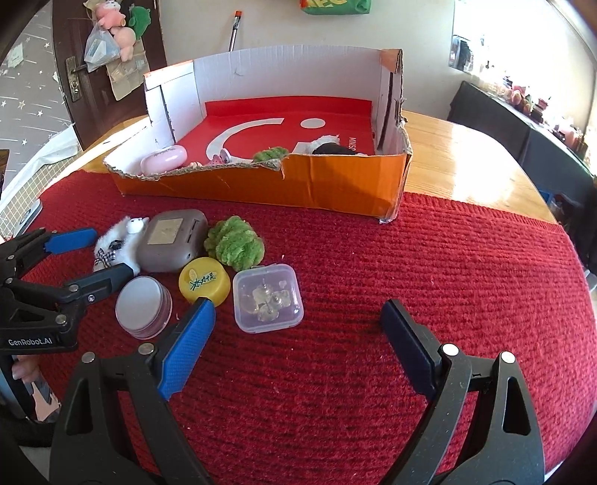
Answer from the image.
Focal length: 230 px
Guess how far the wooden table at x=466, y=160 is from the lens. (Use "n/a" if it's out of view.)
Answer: Approx. 9.2 inches
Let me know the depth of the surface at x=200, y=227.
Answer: Approx. 5.2 inches
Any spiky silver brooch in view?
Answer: No
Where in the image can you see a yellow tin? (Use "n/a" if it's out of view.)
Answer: x=203, y=280
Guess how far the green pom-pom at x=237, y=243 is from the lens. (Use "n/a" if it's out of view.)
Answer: Approx. 4.7 inches
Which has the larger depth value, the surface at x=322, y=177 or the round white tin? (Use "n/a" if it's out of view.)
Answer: The surface at x=322, y=177
